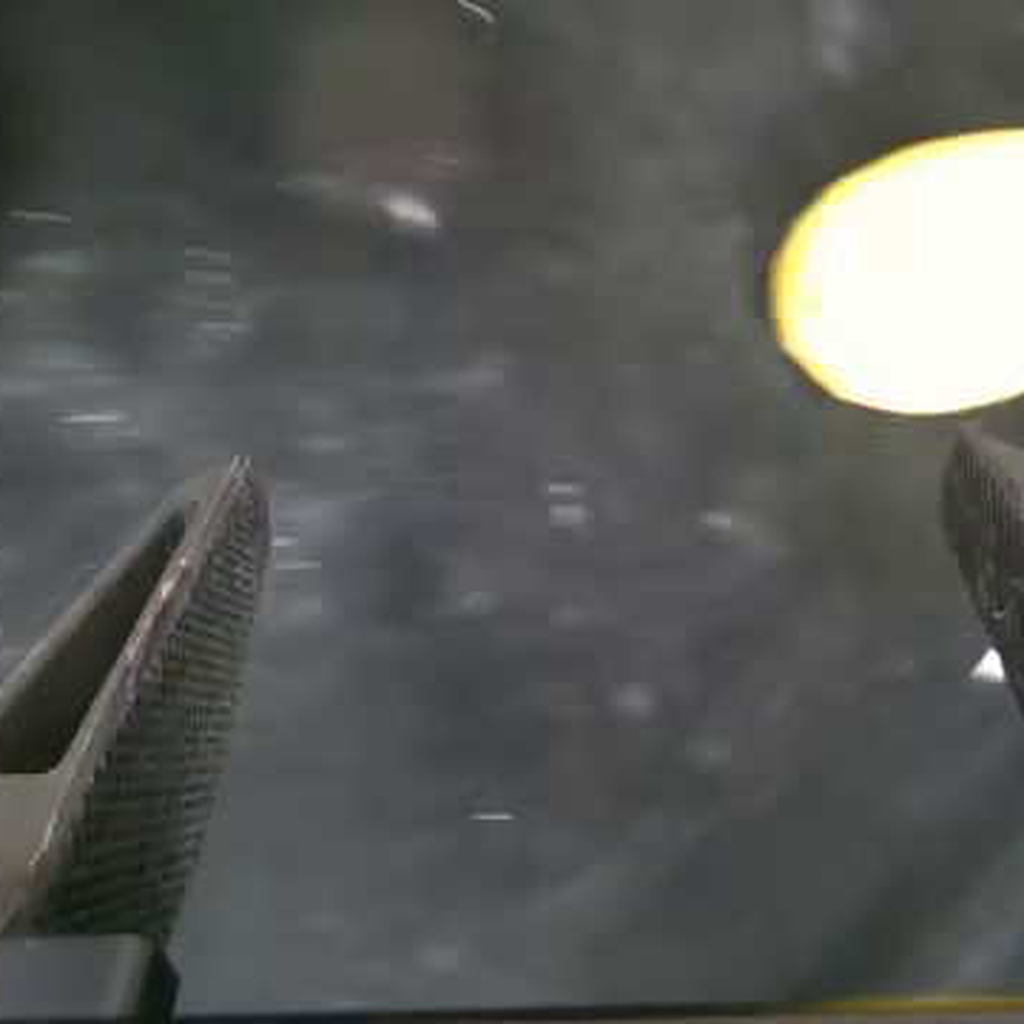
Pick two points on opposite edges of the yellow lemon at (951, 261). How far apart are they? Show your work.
Real span: about 6.1 cm
Edge pixels: (922, 143), (987, 403)
Span in the image = sqrt((987 - 922)^2 + (403 - 143)^2) = 268 px
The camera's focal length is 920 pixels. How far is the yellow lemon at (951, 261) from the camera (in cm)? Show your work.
Distance from the camera = focal length * real span / span in the image = 920 * 6.1 / 268 = 20.9 cm
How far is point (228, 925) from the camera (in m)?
0.193
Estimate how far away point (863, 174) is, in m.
0.206
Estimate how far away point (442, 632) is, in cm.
20.6
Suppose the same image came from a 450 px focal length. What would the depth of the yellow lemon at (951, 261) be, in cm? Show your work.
Distance from the camera = focal length * real span / span in the image = 450 * 6.1 / 268 = 10.2 cm
